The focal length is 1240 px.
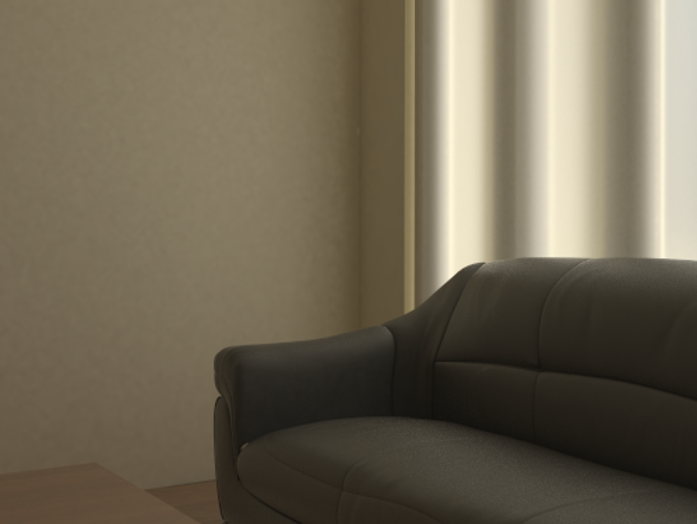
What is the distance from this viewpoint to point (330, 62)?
4.95m

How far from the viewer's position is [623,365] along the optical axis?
3.04 meters

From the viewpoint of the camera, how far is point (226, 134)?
4758 mm

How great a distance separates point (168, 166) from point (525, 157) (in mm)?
1386

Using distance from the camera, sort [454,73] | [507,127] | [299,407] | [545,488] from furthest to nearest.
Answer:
[454,73] → [507,127] → [299,407] → [545,488]

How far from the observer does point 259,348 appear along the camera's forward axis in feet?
12.1

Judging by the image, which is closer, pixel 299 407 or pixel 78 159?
pixel 299 407

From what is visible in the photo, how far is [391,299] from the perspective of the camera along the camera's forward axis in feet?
15.9

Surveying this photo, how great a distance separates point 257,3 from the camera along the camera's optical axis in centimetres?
478

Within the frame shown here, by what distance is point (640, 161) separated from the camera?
3563mm

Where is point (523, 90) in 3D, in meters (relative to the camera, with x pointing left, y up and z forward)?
(-0.58, 0.57, 4.04)

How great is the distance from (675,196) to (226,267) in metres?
1.94

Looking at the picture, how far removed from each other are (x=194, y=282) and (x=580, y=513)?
8.24 ft

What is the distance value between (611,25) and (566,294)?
90cm

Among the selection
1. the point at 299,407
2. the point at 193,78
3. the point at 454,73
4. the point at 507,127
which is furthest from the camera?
the point at 193,78

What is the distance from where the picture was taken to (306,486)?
10.5 feet

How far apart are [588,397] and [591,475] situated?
37 cm

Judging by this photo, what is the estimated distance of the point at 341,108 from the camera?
499cm

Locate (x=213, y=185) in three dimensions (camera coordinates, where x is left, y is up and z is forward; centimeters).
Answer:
(51, 29, 474)

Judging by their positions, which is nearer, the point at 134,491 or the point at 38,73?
the point at 134,491

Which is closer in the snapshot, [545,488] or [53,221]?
[545,488]

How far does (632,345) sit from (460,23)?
1.72 meters

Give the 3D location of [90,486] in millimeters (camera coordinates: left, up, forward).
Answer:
(542, -472, 2731)
